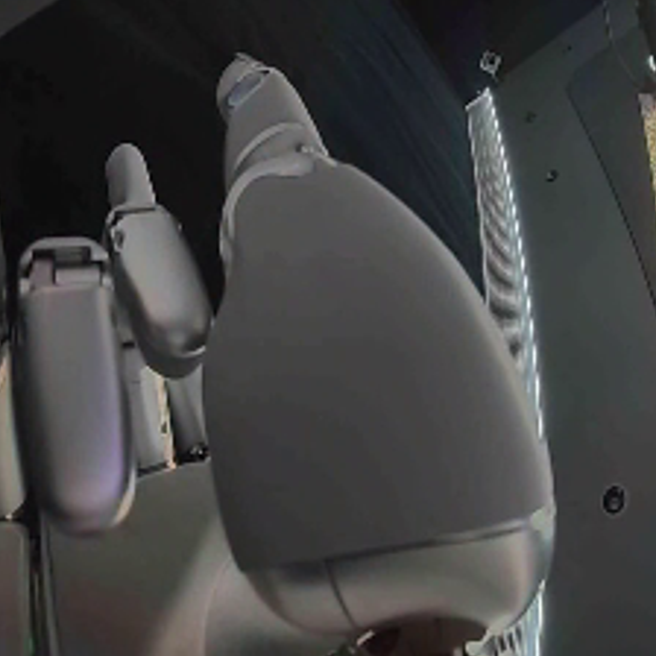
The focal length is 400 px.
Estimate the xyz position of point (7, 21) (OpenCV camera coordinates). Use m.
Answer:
(-0.272, -0.205, 0.216)

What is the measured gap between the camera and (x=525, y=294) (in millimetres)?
2257

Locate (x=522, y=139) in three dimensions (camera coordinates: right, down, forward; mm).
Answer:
(1474, -1023, 2621)

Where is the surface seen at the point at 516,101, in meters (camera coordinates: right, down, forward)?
(1.559, -1.337, 2.768)

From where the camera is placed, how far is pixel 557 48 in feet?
8.52

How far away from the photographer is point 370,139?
157.9 centimetres

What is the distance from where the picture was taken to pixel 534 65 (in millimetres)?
2727

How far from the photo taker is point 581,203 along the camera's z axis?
215.7 centimetres

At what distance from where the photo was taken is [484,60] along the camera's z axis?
2.86 meters

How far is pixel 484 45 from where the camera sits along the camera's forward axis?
2756mm

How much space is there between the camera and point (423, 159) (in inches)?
80.83

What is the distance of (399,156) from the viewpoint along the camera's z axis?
179.3 centimetres
